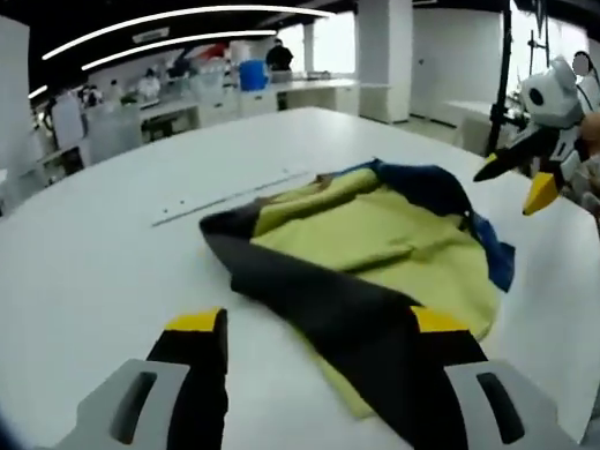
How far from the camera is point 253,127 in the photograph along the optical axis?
77.3 centimetres

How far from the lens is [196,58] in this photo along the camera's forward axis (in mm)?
4658

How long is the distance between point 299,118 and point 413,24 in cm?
487.0

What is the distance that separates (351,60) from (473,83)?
8.822 ft

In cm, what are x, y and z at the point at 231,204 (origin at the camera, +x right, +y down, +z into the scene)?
(-10.6, -3.0, 36.9)

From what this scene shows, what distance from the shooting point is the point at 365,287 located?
0.651ft

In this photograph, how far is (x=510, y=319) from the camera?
162 millimetres

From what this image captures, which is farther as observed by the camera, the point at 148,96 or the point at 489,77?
the point at 148,96

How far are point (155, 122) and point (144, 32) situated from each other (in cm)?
311.2

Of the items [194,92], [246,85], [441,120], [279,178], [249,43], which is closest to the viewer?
[279,178]

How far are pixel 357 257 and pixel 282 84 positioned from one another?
3.16 metres

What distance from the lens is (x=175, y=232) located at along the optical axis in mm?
314

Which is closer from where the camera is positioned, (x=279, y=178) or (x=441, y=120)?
(x=279, y=178)

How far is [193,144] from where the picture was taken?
66.2 cm

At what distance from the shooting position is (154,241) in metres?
0.30

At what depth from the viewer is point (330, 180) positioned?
0.38 m

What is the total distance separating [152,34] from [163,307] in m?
6.64

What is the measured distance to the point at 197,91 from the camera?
73.16 inches

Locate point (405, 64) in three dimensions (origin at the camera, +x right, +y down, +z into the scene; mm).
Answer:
(1865, -2860, 3395)

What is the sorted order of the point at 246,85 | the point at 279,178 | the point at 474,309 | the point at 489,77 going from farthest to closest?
the point at 489,77 → the point at 246,85 → the point at 279,178 → the point at 474,309

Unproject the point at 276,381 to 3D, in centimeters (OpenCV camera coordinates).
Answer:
(-1.9, 11.7, 15.6)

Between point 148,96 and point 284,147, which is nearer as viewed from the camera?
point 284,147

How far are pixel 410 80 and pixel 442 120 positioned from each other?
101.1cm
